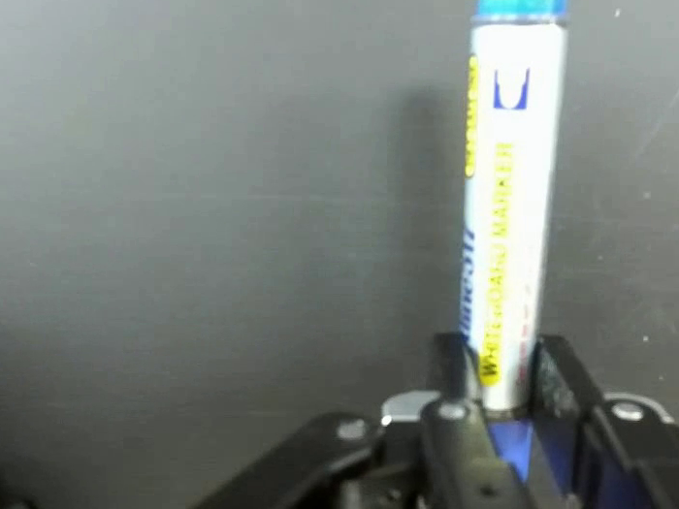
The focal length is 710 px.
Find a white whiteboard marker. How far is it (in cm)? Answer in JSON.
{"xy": [513, 195], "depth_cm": 14.6}
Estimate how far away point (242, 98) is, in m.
0.191
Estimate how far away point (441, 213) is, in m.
0.203
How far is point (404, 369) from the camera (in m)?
0.217
